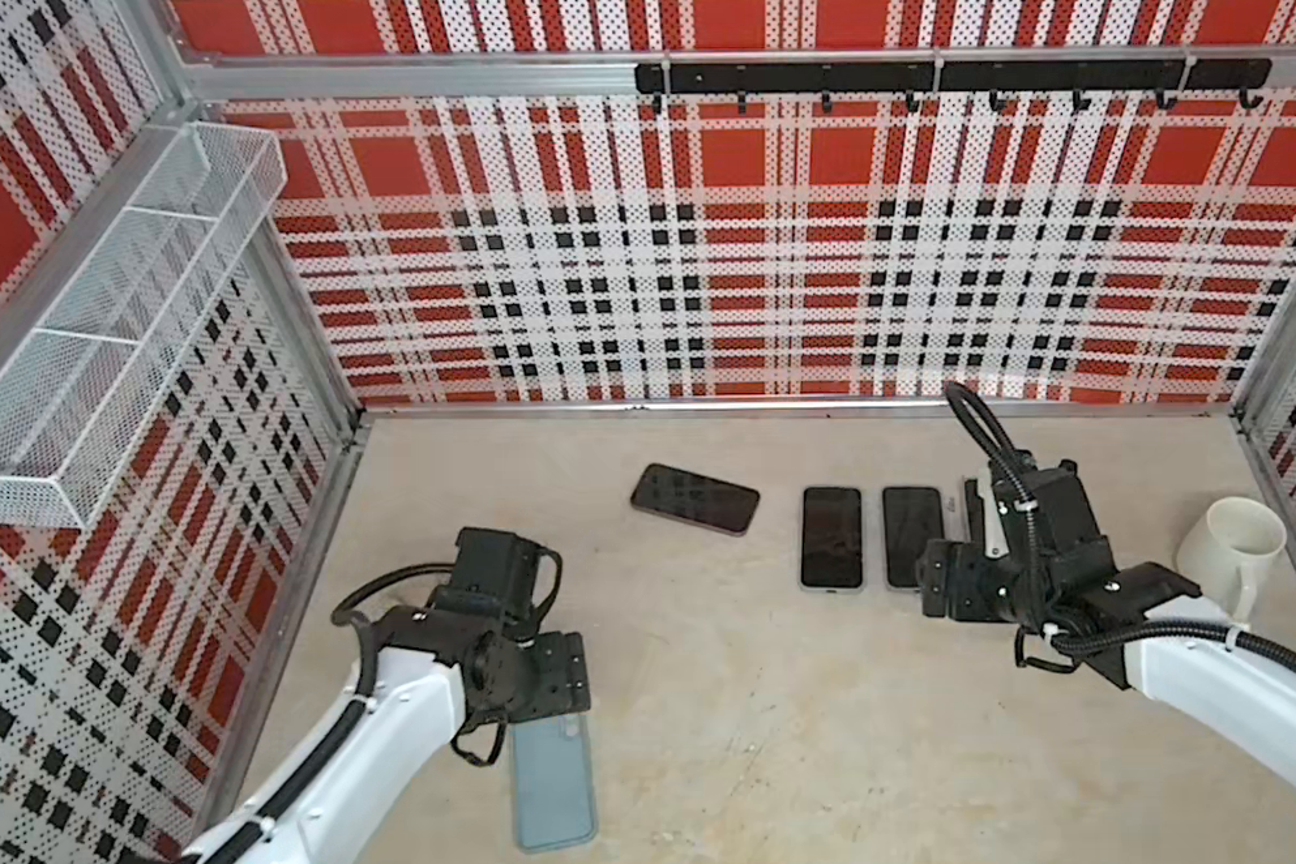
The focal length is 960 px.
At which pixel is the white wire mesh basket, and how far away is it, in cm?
(85, 385), 72.8 cm
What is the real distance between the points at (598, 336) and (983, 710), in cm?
64.9
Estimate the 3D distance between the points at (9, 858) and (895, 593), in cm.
80.2
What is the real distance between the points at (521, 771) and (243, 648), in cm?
37.1
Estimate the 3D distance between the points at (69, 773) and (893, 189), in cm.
94.3
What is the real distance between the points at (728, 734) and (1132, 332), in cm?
71.1
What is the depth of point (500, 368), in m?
1.241
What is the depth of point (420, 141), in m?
0.988
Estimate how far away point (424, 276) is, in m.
1.119
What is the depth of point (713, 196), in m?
1.047
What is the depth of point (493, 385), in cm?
126.4
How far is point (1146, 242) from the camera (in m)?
1.098
